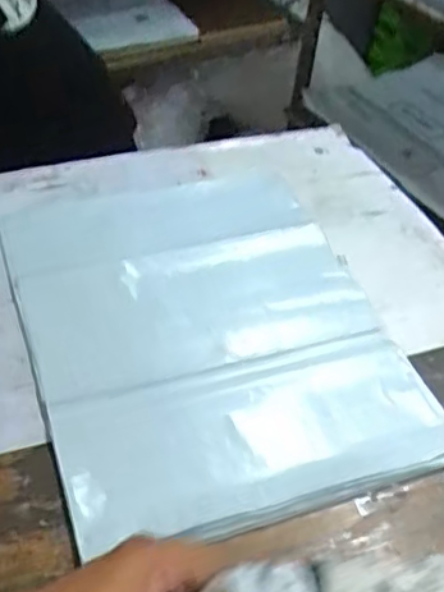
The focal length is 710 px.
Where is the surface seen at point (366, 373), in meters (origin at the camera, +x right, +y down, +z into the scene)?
(0.164, 0.089, 0.817)

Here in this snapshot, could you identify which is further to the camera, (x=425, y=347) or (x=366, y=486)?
(x=425, y=347)

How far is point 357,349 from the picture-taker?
84.8 centimetres

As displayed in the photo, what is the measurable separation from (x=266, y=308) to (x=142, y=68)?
1.00 meters

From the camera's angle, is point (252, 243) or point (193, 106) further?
point (193, 106)

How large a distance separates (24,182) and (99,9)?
32.19 inches

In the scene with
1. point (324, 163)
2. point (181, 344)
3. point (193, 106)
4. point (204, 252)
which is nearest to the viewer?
point (181, 344)

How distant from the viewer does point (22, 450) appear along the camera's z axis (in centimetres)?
71.6

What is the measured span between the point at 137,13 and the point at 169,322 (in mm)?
1190

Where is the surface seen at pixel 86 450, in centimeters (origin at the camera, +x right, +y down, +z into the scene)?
(-13.8, 15.7, 72.0)

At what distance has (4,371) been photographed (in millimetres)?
769

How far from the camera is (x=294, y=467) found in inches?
27.93

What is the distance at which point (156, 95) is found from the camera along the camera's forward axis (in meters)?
1.78

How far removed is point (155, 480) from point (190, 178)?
476 mm

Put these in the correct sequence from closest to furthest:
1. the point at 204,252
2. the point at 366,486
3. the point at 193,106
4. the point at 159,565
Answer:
the point at 159,565 → the point at 366,486 → the point at 204,252 → the point at 193,106

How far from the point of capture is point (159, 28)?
1844mm

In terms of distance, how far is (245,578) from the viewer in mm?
345

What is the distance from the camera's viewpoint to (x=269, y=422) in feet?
2.47

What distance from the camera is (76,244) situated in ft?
2.99

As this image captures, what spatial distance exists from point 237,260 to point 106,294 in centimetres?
17.6

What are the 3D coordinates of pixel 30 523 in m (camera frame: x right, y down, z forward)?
(-0.180, 0.214, 0.662)

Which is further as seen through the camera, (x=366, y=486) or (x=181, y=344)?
(x=181, y=344)

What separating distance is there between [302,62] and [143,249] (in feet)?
3.88
